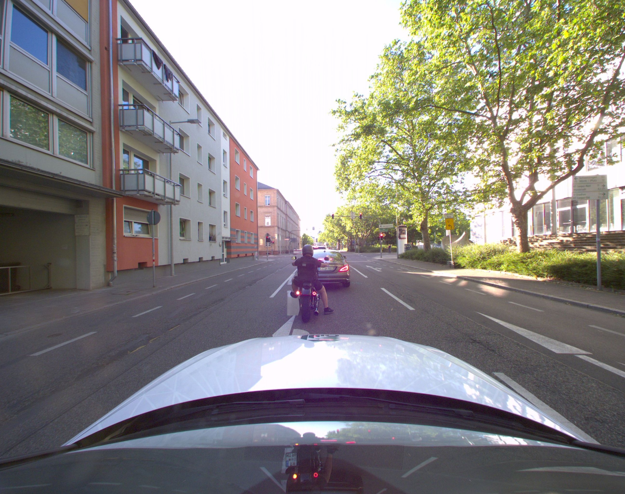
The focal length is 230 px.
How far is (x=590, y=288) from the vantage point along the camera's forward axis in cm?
736

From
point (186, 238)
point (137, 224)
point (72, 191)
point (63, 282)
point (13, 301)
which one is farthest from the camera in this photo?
point (186, 238)

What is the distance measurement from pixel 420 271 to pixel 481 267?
3086 millimetres

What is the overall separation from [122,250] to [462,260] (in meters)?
17.7

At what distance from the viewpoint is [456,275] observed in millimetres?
11716

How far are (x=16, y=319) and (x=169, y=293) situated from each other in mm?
3438

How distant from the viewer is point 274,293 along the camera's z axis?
25.7ft

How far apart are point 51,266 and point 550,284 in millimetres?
18576

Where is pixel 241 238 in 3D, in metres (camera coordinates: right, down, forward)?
(-8.13, -0.71, 25.25)

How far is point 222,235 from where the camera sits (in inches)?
812

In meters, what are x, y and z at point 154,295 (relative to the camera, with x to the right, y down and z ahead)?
(-5.86, 1.77, 8.44)

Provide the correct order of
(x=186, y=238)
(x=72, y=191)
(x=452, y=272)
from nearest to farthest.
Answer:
(x=72, y=191) < (x=452, y=272) < (x=186, y=238)

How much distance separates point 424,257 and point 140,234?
1996 cm

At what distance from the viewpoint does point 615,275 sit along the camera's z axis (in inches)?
276

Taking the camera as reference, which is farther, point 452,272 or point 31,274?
point 452,272

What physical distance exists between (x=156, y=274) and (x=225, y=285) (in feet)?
16.1

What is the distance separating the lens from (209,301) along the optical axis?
23.3ft

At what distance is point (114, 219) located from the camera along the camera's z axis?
9.55 metres

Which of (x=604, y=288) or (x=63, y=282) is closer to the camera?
(x=604, y=288)

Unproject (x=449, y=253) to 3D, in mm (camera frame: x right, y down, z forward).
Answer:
(8890, 514, 15692)

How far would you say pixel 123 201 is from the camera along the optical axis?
33.4 feet

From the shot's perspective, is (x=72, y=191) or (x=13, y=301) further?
(x=72, y=191)

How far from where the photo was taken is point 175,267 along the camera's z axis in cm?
1396
